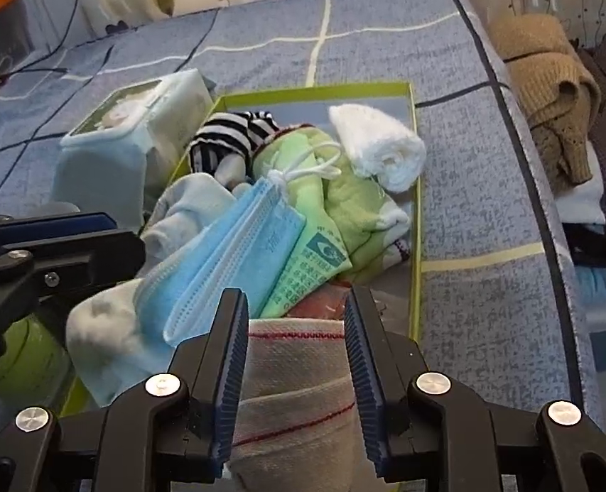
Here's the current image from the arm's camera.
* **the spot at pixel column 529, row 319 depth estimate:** 0.191 m
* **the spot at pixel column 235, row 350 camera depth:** 0.100 m
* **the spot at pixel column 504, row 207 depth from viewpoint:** 0.234 m
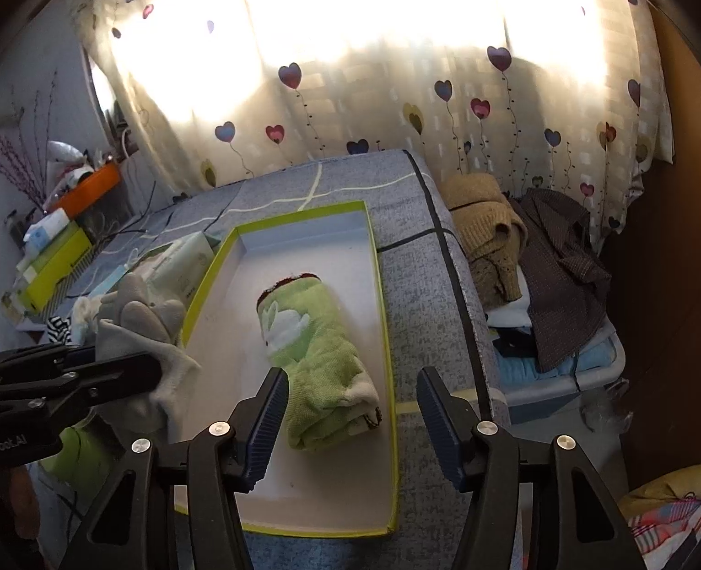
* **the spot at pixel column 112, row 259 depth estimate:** 0.449 m
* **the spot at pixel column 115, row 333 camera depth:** 0.102 m
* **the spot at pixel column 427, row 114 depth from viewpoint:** 0.488 m
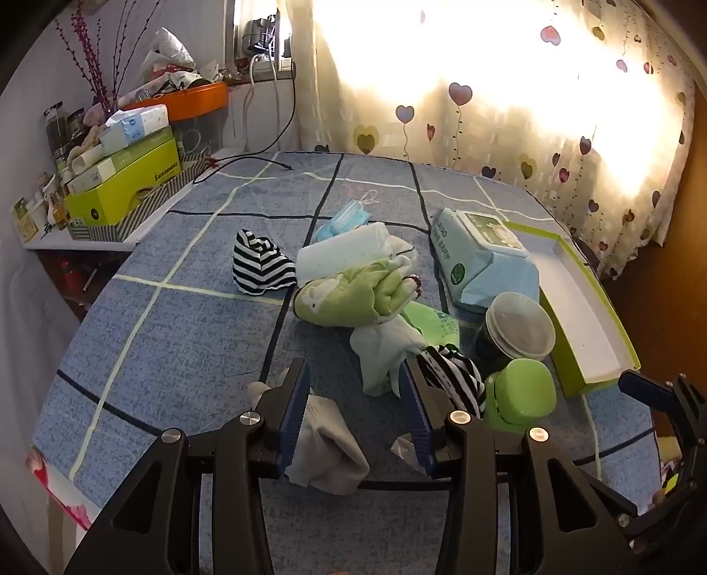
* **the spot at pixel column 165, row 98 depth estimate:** 0.384 m
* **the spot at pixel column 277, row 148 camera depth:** 0.605 m
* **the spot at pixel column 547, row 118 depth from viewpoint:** 0.475 m
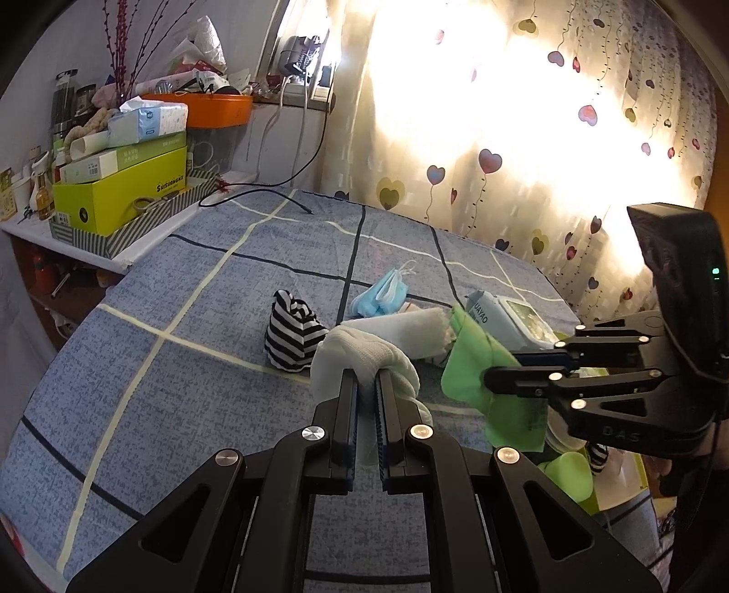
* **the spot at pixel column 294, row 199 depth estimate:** 0.535 m
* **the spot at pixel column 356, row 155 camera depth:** 0.567 m
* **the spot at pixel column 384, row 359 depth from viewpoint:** 0.120 m
